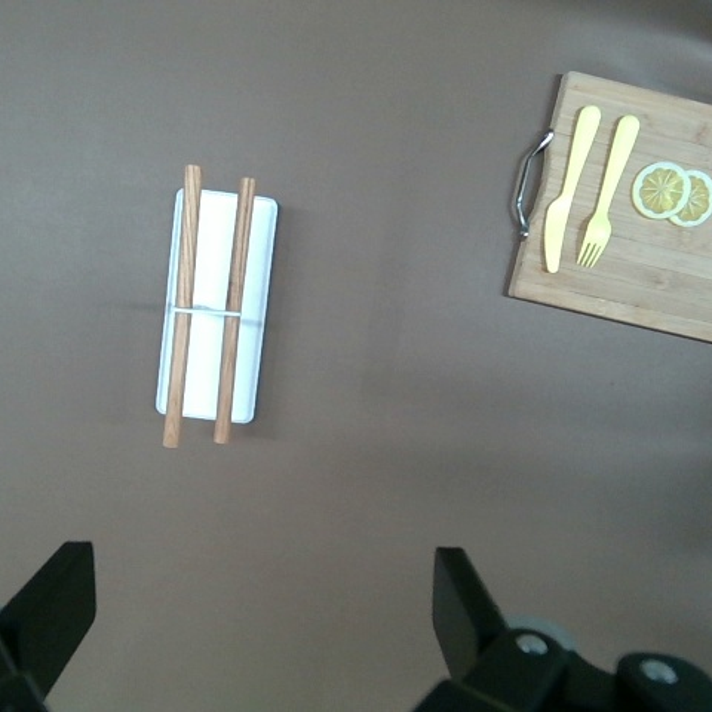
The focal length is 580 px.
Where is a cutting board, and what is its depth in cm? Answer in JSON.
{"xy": [697, 282], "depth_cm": 62.4}
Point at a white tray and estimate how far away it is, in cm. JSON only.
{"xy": [215, 223], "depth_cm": 59.0}
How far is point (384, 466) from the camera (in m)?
0.645
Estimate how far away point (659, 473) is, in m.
0.660
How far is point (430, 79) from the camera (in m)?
0.600
